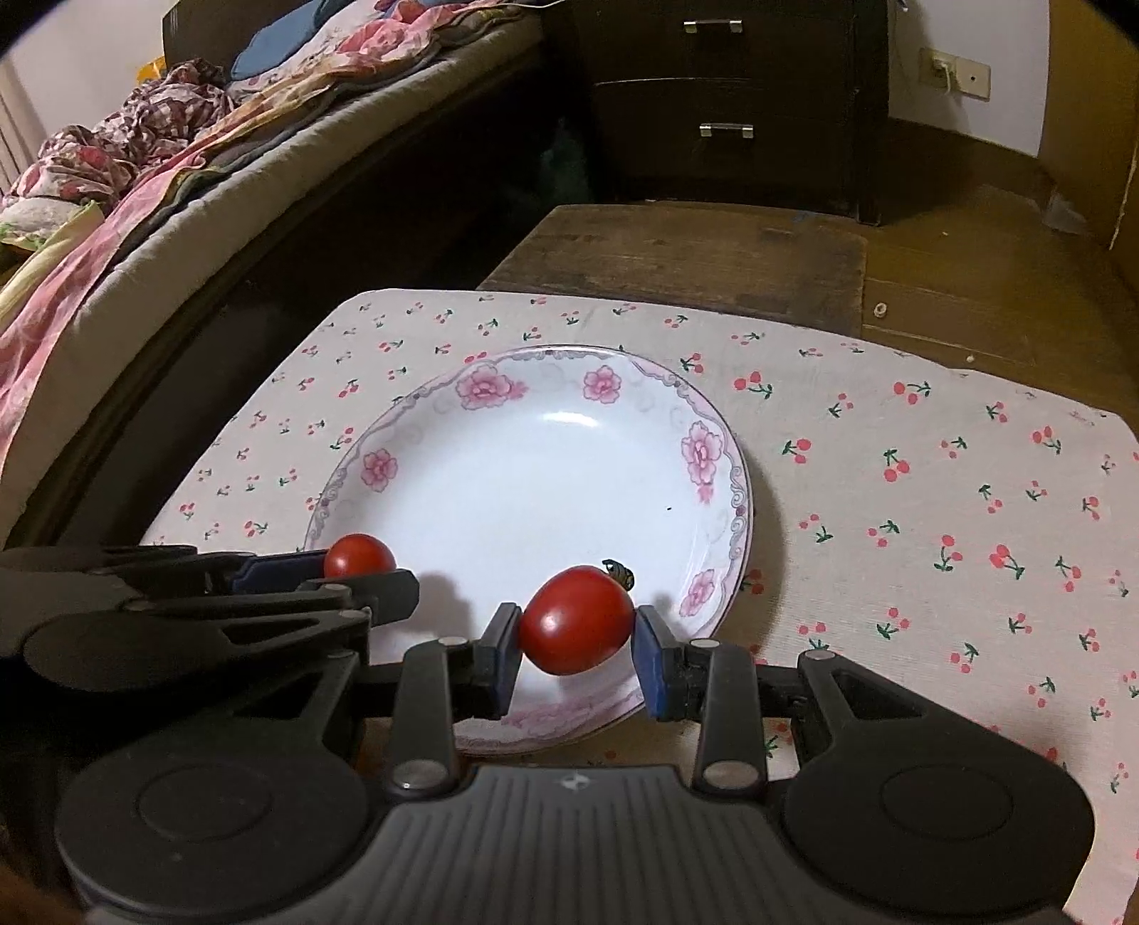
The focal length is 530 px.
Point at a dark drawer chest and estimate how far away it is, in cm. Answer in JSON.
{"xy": [730, 101], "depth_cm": 67.2}
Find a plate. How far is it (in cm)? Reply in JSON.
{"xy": [527, 464], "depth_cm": 24.6}
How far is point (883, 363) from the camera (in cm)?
23.0
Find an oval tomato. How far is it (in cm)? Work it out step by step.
Position in the image: (579, 617)
Edges: (535, 663), (617, 581)
Apparent span = sqrt((617 - 535)^2 + (663 - 581)^2) = 116 px
True span ≈ 3.1 cm
Distance = focal length * true span / apparent span = 530 * 3.1 / 116 = 14.2 cm
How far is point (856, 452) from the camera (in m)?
0.22
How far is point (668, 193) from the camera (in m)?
0.88
